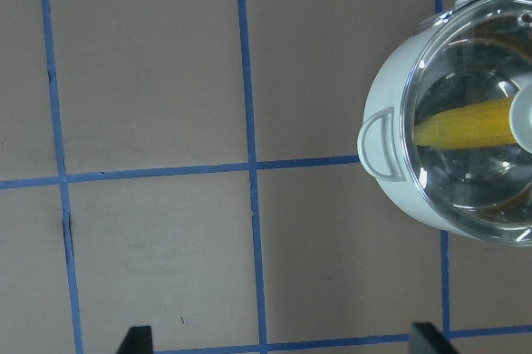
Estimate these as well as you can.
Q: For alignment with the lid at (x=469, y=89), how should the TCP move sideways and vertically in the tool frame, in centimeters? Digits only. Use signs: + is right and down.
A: [25.0, -13.2]
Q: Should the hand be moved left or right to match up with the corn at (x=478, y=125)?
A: right
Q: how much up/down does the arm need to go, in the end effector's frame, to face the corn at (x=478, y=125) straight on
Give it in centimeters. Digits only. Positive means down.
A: -8.8
